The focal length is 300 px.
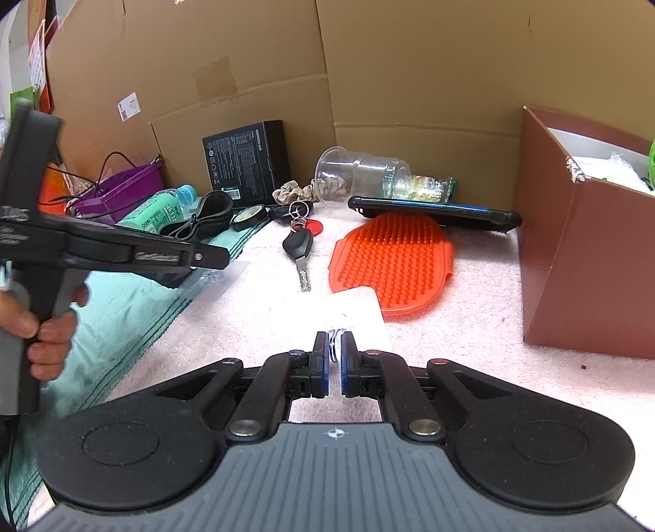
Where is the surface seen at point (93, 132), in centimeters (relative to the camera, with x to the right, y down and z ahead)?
(-56.1, -32.2, 50.9)

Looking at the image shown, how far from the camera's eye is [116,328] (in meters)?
0.220

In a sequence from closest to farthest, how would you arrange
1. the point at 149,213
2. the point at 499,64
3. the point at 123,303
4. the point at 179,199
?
1. the point at 499,64
2. the point at 123,303
3. the point at 149,213
4. the point at 179,199

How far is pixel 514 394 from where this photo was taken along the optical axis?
0.211ft

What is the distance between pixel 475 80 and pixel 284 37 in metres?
0.180

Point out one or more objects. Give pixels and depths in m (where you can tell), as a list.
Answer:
- brown box (586, 262): 0.103 m
- white card (352, 311)
- orange brush (389, 262): 0.208 m

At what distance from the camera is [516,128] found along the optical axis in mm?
192

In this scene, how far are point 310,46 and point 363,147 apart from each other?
0.111 meters

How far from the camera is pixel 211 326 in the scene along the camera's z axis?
20.5cm

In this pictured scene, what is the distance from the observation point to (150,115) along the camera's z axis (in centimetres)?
39.0

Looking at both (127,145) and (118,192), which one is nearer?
(118,192)

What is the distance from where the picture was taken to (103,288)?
27.9 cm

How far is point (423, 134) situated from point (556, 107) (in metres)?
0.117

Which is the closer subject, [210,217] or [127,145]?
[210,217]

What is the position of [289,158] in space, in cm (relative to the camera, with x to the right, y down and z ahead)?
(-4.7, -12.1, 32.0)

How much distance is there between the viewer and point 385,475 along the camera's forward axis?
45mm

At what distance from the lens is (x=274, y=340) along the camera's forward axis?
184 mm

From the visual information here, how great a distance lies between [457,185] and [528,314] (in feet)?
0.456
